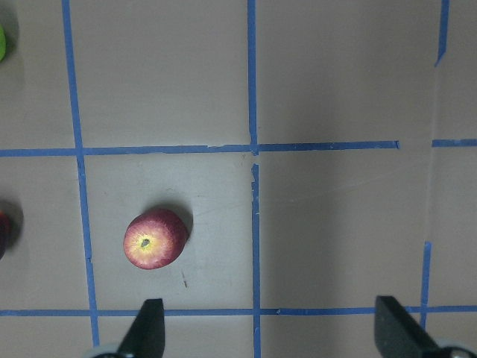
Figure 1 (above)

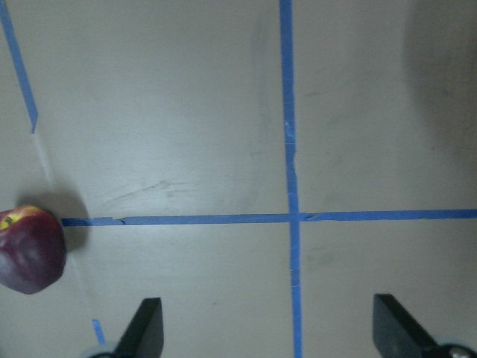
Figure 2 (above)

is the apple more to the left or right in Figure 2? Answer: left
